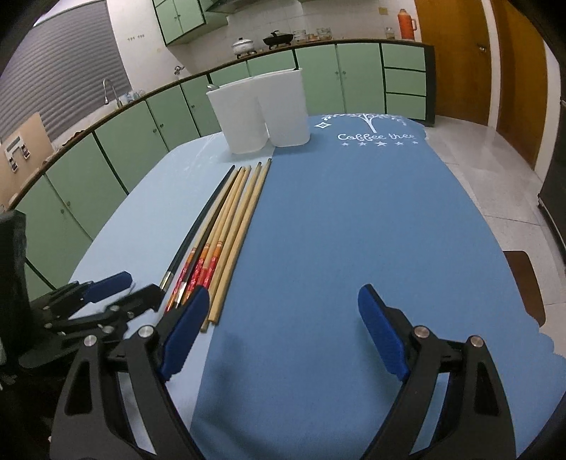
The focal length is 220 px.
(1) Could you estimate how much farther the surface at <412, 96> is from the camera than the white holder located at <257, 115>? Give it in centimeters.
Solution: 100.6
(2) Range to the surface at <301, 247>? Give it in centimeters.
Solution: 18.2
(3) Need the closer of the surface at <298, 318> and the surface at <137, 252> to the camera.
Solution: surface at <298, 318>
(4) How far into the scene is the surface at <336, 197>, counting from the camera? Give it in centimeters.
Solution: 21.8
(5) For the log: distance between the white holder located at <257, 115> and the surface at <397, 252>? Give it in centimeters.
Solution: 28.0
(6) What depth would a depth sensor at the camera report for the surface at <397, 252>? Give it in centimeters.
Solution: 15.6
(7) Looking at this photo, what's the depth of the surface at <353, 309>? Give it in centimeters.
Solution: 13.3
